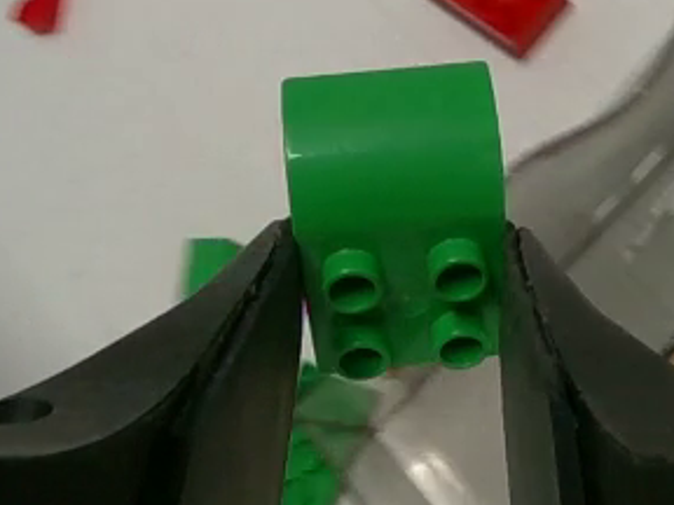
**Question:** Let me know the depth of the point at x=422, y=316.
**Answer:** 5.7 in

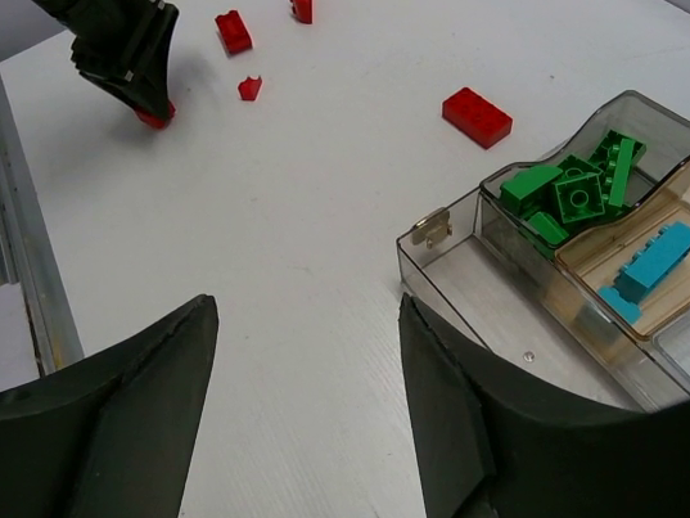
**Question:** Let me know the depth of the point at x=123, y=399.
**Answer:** 3.2 in

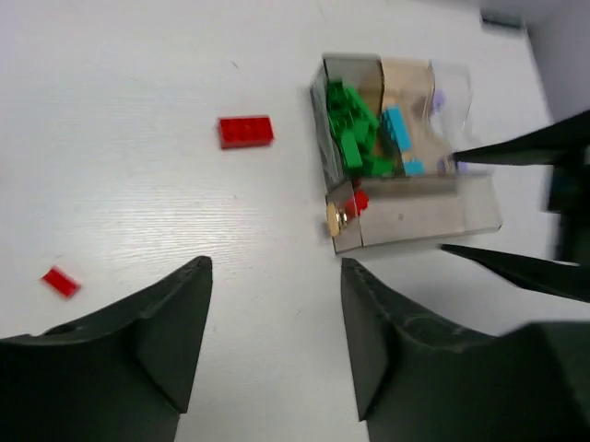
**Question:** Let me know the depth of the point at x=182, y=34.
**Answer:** 17.5 in

